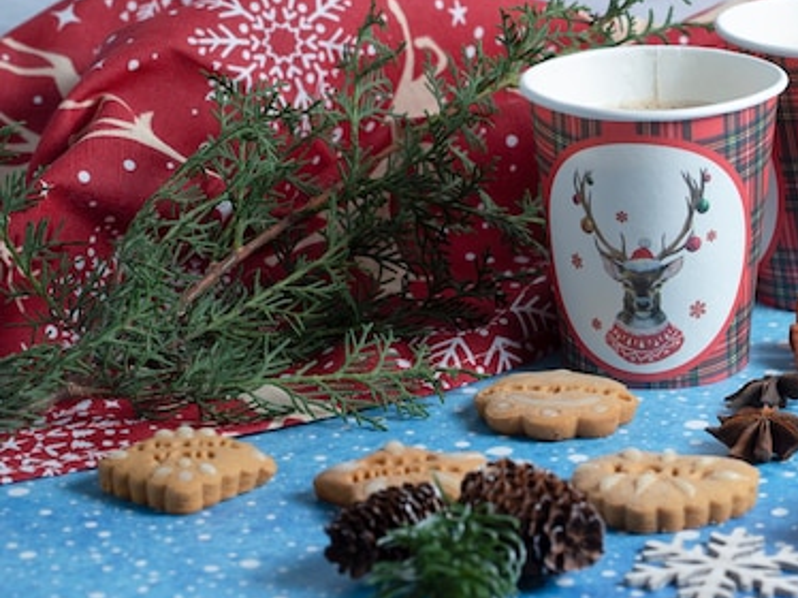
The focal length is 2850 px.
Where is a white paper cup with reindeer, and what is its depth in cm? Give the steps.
Pixel: (656, 203)
Endpoints: (651, 45), (660, 383)
Size in pixels = sqrt((660 - 651)**2 + (383 - 45)**2) = 338 px
Physical size ~ 9.8 cm
Distance from the camera = focal length * physical size / size in pixels = 2850 * 9.8 / 338 = 82.6 cm
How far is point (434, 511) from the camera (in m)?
0.718
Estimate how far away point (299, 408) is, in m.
0.813
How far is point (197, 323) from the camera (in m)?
0.826
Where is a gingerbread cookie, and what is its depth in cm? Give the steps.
Pixel: (666, 490)
Endpoints: (572, 483), (756, 490)
Size in pixels = sqrt((756 - 572)**2 + (490 - 483)**2) = 184 px
Physical size ~ 4.8 cm
Distance from the camera = focal length * physical size / size in pixels = 2850 * 4.8 / 184 = 74.3 cm
